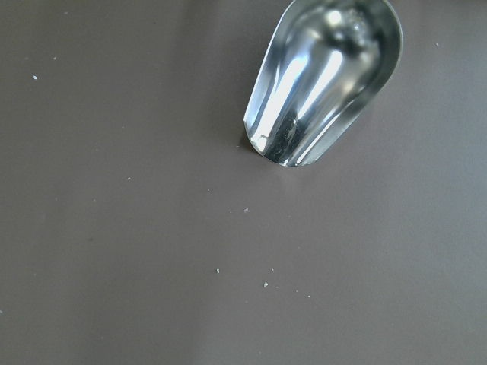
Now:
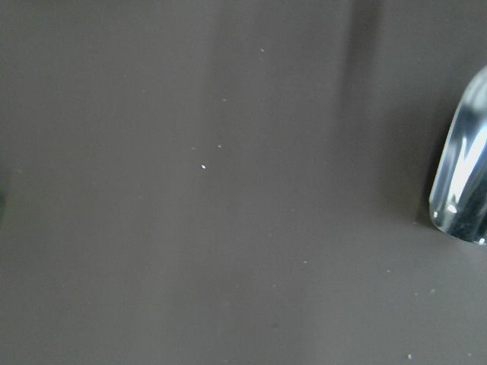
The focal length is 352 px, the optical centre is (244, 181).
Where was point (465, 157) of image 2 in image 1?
[278, 83]
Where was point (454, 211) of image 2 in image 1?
[267, 135]
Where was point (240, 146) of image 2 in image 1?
[77, 60]
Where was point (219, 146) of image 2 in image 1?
[54, 58]
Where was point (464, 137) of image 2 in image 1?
[278, 64]
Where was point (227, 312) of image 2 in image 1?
[44, 224]
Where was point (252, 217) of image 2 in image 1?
[80, 131]
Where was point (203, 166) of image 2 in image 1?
[35, 77]
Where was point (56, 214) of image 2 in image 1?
out of view
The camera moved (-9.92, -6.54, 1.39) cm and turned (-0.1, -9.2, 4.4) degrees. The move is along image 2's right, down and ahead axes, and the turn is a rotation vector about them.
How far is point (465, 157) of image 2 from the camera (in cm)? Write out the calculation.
Match in image 1: (278, 83)
Lens distortion: small
With the camera's turn undone = (278, 83) rotated by (0.1, 9.2, -4.4) degrees = (328, 75)
Parallax in x = 328 - 465 = -137 px
Pixels from centre = 328 - 244 = 84 px
Depth = (focal length · move right - pixels from centre · move ahead) / parallax = (352 · (-9.92) - 84 · 1.39) / (-137) = (-3491.84 - 116.76) / (-137) = -3608.6 / (-137) = 26.3 cm
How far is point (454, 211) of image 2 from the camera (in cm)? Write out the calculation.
Match in image 1: (267, 135)
Lens distortion: small
With the camera's turn undone = (267, 135) rotated by (0.1, 9.2, -4.4) degrees = (321, 129)
Parallax in x = 321 - 454 = -133 px
Pixels from centre = 321 - 244 = 77 px
Depth = (focal length · move right - pixels from centre · move ahead) / parallax = (352 · (-9.92) - 77 · 1.39) / (-133) = (-3491.84 - 107.03) / (-133) = -3598.87 / (-133) = 27.1 cm
